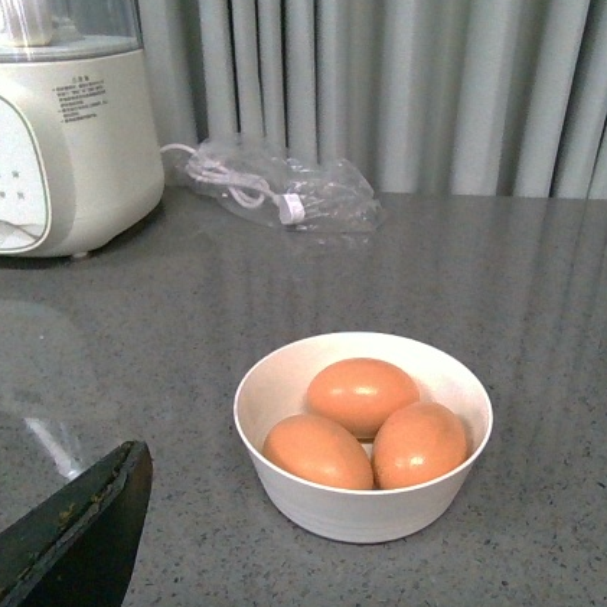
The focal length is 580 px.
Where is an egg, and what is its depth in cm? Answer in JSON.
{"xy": [421, 443], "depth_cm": 24.6}
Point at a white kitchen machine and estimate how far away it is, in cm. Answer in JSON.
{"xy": [12, 139], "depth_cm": 42.7}
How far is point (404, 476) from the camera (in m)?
0.241
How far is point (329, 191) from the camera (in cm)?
59.2
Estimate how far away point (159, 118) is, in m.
0.671
